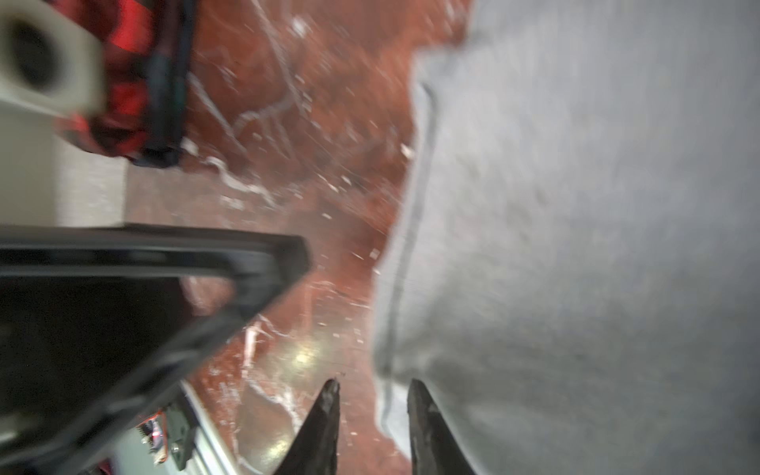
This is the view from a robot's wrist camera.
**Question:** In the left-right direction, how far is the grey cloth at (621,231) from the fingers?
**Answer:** right: 3 inches

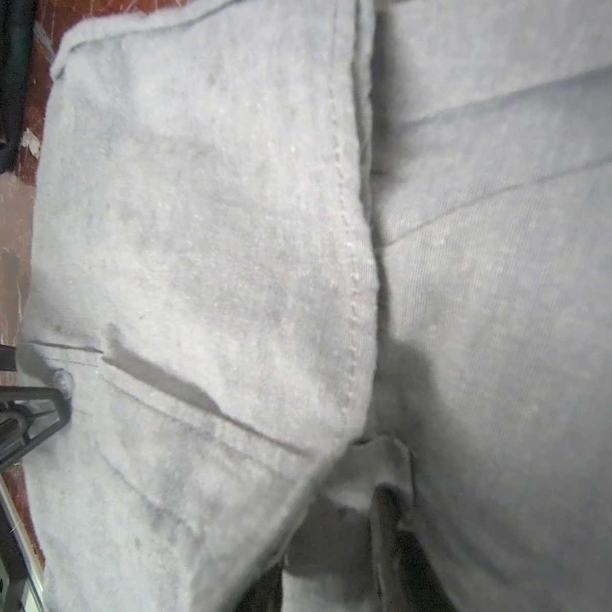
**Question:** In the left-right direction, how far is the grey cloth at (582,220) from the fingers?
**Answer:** right: 2 inches

